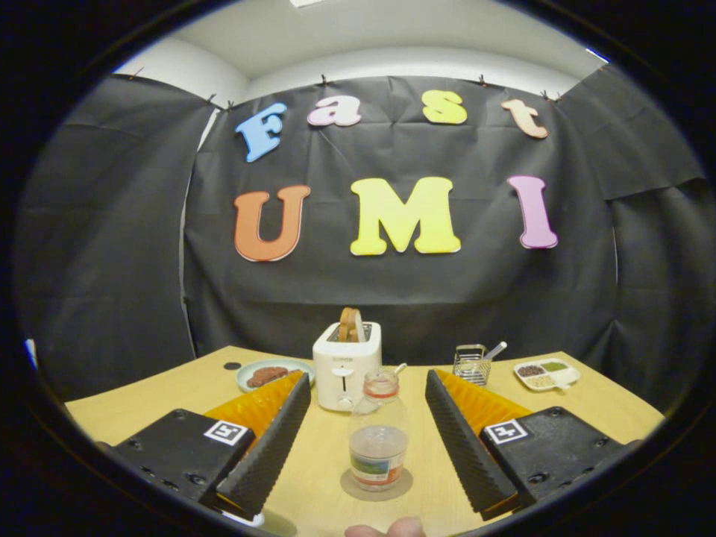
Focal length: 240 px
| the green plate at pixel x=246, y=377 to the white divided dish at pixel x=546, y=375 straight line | 72.8 centimetres. |
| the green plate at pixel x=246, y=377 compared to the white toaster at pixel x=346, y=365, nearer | The white toaster. |
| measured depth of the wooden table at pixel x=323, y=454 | 27.4 centimetres. |
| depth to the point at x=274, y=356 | 67.7 centimetres. |
